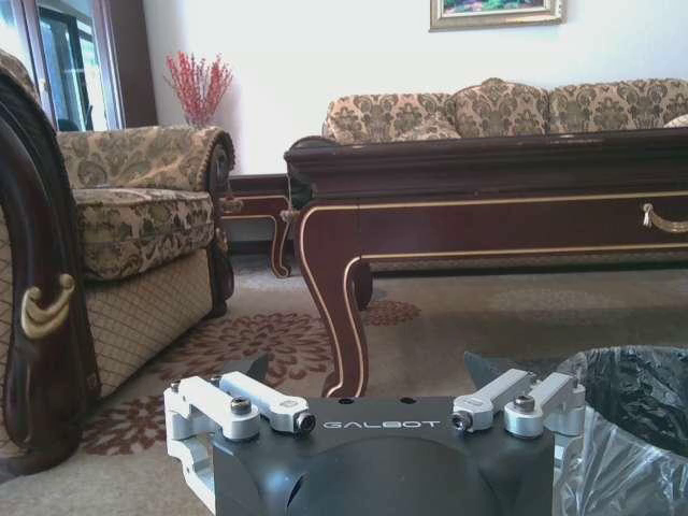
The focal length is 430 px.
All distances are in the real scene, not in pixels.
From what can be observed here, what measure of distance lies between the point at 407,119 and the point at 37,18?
2148 millimetres

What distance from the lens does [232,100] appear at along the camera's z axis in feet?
9.027

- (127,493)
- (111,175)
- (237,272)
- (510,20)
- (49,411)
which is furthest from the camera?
(510,20)

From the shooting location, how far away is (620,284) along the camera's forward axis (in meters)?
1.684

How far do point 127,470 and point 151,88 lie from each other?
2656 millimetres

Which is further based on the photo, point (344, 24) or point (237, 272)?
point (344, 24)

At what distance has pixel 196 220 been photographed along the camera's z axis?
113.5 cm

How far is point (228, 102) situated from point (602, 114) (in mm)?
2237

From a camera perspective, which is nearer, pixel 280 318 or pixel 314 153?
pixel 314 153

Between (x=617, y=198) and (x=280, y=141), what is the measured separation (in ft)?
7.704

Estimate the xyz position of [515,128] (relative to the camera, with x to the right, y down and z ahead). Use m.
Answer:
(0.942, -0.753, 2.341)

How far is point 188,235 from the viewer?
43.29 inches

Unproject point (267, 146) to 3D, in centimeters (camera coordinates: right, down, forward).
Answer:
(-52.0, -77.6, 279.8)

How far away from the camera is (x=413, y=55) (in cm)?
263.5

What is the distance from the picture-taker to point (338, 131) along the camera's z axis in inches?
93.56

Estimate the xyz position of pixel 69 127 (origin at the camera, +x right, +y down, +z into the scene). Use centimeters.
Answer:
(-166.0, -82.2, 252.1)

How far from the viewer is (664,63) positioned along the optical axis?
255.1cm

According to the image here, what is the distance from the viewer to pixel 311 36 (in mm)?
2647

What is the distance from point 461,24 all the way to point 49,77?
8.079 ft

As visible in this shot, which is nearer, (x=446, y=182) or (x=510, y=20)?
(x=446, y=182)

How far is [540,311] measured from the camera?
1.398m

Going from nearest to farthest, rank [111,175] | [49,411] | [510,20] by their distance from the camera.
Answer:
[49,411], [111,175], [510,20]

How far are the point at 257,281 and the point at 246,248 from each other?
0.817 metres
